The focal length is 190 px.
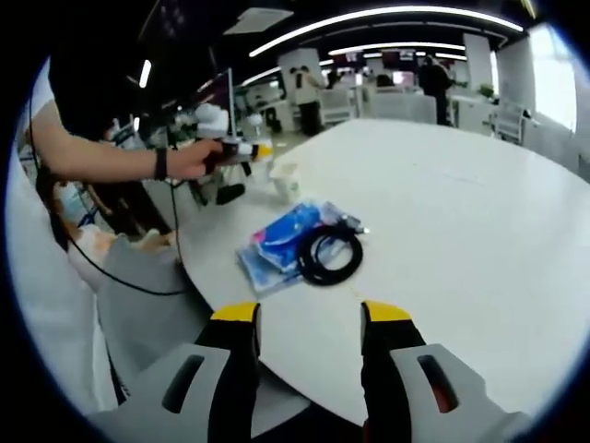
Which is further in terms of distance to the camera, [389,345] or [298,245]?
[298,245]

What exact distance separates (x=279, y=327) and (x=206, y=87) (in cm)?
79.1

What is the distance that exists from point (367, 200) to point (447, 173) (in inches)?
10.75

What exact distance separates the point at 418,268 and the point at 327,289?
142 millimetres

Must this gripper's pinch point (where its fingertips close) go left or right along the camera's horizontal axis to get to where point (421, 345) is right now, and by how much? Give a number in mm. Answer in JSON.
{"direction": "right", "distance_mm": 35}

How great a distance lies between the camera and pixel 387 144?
0.652m

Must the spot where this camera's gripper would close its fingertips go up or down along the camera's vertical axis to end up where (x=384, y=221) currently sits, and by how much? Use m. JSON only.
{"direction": "up", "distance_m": 0.046}

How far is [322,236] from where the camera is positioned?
0.330m

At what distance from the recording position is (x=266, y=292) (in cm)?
28.7

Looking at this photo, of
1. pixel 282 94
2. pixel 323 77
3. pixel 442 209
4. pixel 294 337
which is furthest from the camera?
pixel 282 94

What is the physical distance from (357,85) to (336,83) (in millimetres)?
552

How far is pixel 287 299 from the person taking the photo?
0.884ft

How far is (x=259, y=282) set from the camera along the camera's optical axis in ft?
0.936

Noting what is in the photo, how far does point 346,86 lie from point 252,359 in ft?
10.997

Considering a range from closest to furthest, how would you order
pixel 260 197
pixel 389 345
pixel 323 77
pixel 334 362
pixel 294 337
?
pixel 389 345
pixel 334 362
pixel 294 337
pixel 260 197
pixel 323 77

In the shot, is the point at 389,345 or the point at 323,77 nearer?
the point at 389,345

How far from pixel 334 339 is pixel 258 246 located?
177 millimetres

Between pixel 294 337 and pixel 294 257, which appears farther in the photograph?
pixel 294 257

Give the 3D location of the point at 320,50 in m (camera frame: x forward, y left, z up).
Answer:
(2.933, -0.330, 3.405)

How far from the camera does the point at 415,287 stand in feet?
0.760

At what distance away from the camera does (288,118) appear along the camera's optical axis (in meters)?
3.897

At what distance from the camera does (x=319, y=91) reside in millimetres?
2588

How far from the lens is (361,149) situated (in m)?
0.657

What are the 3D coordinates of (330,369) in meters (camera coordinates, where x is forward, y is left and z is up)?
(0.175, -0.031, -0.180)

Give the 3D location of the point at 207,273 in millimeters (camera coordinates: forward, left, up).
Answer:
(342, 191, -114)

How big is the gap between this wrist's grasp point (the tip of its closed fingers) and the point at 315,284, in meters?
0.160

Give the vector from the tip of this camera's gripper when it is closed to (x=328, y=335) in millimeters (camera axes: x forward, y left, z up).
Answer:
(85, -20, -96)
